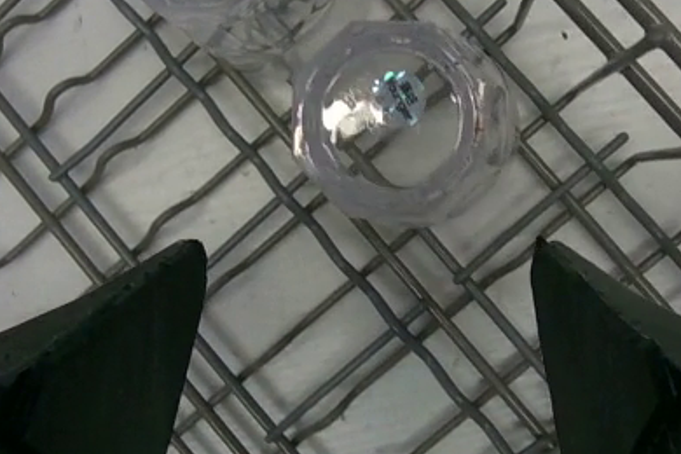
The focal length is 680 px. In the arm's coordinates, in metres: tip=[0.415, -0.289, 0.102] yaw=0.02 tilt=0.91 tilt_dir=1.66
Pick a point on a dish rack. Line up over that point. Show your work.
Dish rack: pixel (364, 440)
Going straight down, the gripper lands at: (394, 262)
Gap right in the image ≈ -0.011 m
Gap up in the image ≈ -0.061 m
Image right, in the arm's axes = (cos(yaw), sin(yaw)) = (cos(0.02), sin(0.02)) = (1.000, 0.020)
Image up, in the arm's axes = (-sin(yaw), cos(yaw)) = (-0.020, 1.000)
Move = gap right × image right + gap up × image up = -0.011 × (1.000, 0.020) + (-0.061) × (-0.020, 1.000) = (-0.010, -0.061) m
Goal = tip + move = (0.415, -0.289) + (-0.010, -0.061) = (0.405, -0.350) m
Distance to move = √((-0.010)² + (-0.061)²) = 0.062 m
Lined up already (within 0.02 m)? 0.062 ≥ 0.02, so no
